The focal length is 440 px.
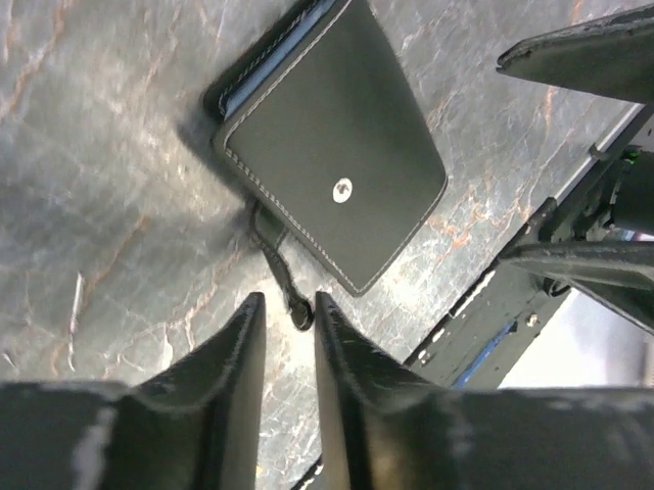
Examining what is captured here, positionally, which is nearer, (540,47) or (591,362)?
(540,47)

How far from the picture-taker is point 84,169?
4.93 inches

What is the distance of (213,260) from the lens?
0.163 metres

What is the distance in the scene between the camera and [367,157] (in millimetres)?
173

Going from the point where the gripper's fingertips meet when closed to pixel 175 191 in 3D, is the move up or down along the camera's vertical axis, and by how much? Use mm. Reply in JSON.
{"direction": "up", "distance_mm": 37}

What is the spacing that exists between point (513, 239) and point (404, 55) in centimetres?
17.1

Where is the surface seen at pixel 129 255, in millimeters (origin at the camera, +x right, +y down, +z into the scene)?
(-65, 4, 141)

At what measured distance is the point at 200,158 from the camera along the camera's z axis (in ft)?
0.485

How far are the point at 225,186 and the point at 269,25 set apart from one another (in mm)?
57

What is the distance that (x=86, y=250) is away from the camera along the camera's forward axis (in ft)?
0.434

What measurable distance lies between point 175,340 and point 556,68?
0.169m

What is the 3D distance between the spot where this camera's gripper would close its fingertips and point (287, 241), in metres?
0.039

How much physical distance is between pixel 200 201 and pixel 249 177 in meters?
0.022

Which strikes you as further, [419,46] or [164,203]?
[419,46]

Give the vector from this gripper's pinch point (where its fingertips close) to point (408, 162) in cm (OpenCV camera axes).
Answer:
(4.7, -5.4, 4.2)

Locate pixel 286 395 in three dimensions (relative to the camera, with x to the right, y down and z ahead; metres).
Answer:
(-0.020, 0.073, 0.212)

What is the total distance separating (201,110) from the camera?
0.469 ft

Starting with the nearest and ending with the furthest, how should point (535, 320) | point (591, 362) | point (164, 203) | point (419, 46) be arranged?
point (164, 203) < point (419, 46) < point (535, 320) < point (591, 362)

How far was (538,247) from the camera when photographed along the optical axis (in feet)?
0.467

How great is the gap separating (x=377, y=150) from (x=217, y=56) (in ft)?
0.229

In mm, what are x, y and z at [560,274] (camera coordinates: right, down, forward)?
(75, 9, 148)

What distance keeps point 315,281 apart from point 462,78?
124mm

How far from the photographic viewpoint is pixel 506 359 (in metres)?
0.355

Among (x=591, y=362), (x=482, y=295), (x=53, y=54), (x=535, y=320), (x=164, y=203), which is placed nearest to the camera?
(x=53, y=54)

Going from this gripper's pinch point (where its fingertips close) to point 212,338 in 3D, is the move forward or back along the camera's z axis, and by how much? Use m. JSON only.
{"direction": "back", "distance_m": 0.049}

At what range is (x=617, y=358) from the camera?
571 millimetres

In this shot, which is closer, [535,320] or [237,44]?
[237,44]
